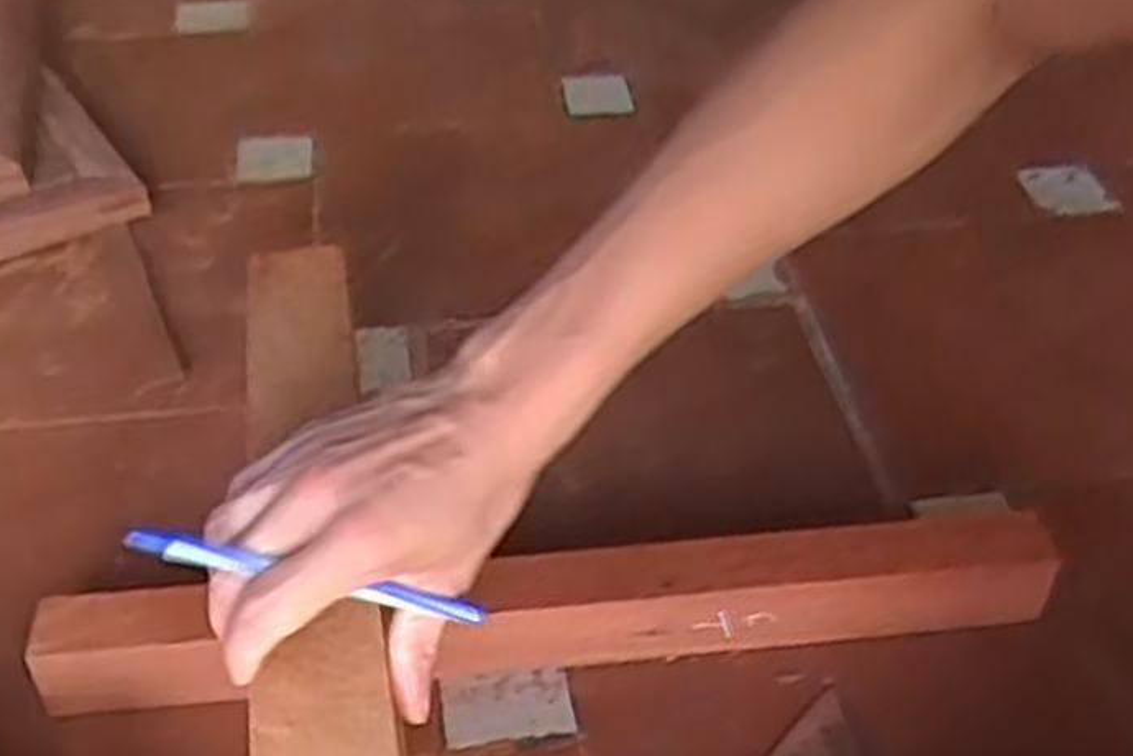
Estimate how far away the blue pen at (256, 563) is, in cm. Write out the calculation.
Opposite edges: (123, 536), (485, 612)
Actual span parallel to the image plane ≈ 14.3 cm
Apparent span = √((485 - 123)² + (612 - 536)²) = 370 px
Focal length ≈ 1230 px
Distance from the camera = focal length × actual span / apparent span = 1230 × 14.3 / 370 = 47.5 cm
